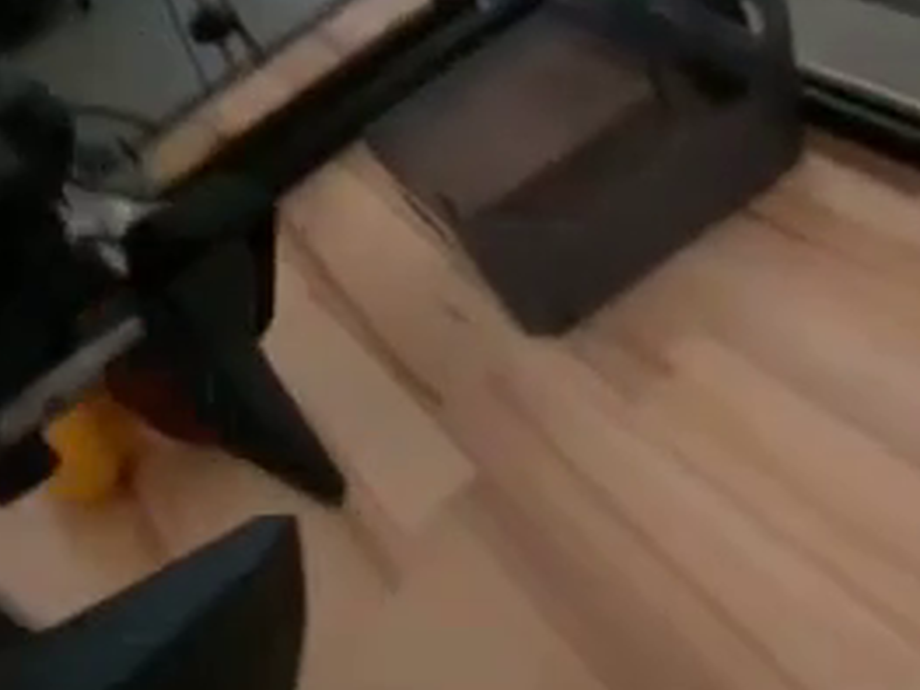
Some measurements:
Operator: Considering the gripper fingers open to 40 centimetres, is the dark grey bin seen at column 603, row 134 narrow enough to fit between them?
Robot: Yes
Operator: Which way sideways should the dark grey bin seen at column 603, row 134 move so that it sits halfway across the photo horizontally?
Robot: Left
